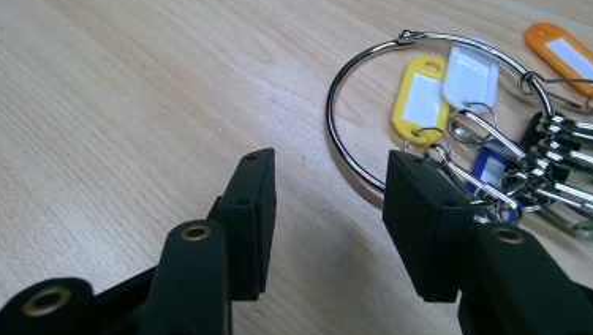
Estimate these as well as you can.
Operator: Could you estimate how far the spot at <383, 152> is from the camera (centimetres)? Tell me briefly.
Robot: I'd say 13.6 cm.
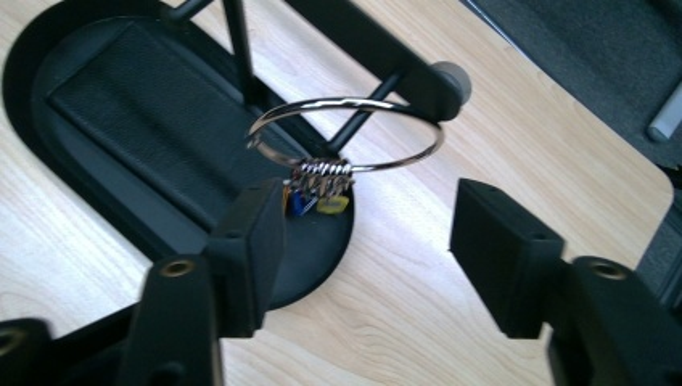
Operator: Could you estimate how far the spot at <435, 205> is from the camera (centimetres)? Tell me briefly.
Robot: I'd say 31.6 cm.
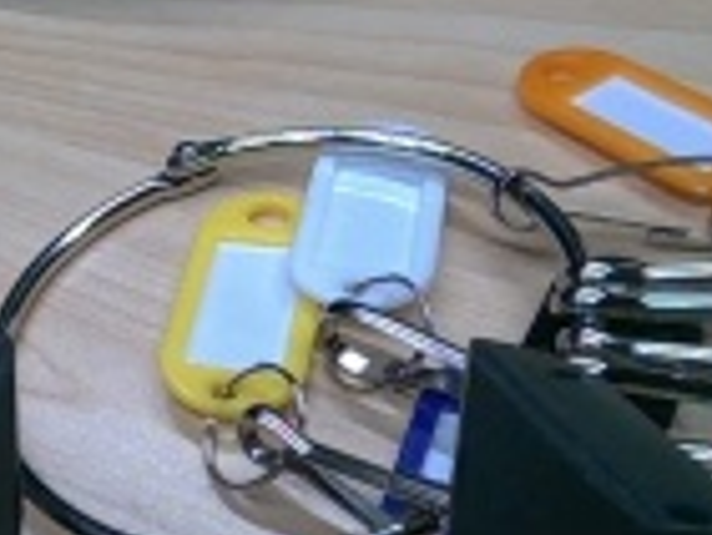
Operator: Could you estimate how far the spot at <578, 123> is from the camera (centimetres)? Tell me briefly.
Robot: I'd say 19.7 cm.
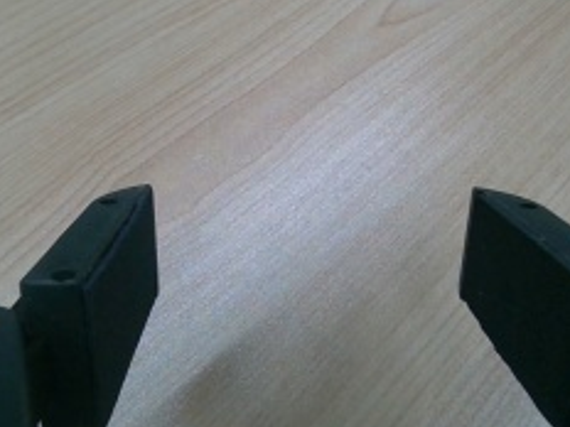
Operator: Could you estimate how far the spot at <222, 116> is from the camera (centimetres)? Tell me briefly.
Robot: I'd say 16.3 cm.
